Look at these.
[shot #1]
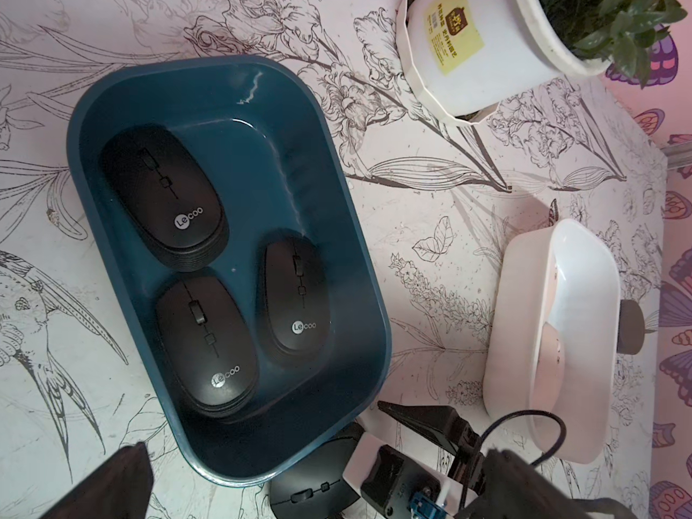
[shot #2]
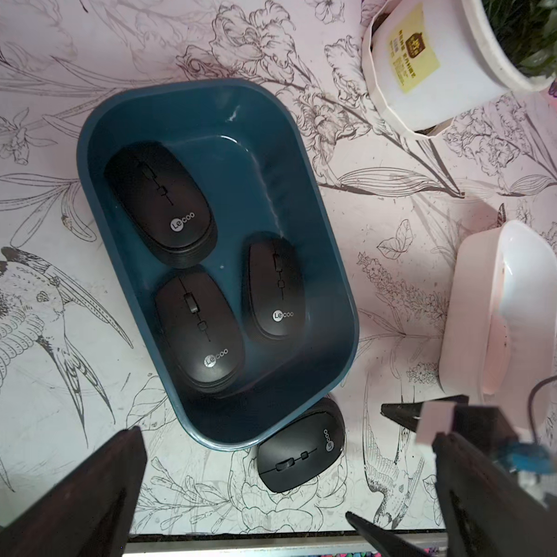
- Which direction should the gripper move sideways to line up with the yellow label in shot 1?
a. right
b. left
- a
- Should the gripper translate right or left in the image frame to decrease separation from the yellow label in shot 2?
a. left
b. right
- b
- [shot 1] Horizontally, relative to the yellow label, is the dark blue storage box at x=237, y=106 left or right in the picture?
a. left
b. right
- a
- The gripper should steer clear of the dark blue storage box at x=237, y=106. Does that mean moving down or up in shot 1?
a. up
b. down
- b
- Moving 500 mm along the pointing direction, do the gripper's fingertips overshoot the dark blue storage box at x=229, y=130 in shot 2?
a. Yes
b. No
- a
